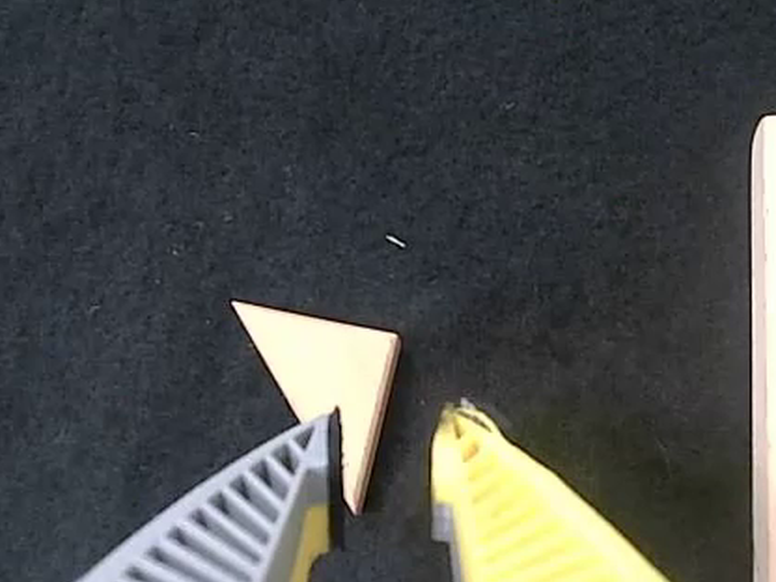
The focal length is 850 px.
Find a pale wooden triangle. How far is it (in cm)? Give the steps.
Pixel: (325, 370)
Endpoints: (292, 409), (400, 346)
Apparent size = sqrt((400 - 292)**2 + (409 - 346)**2) = 125 px
True size ~ 2.4 cm
Distance from the camera = focal length * true size / apparent size = 850 * 2.4 / 125 = 16.3 cm
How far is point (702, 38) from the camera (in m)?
0.184
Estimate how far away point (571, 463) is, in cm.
15.6
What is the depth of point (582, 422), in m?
0.158
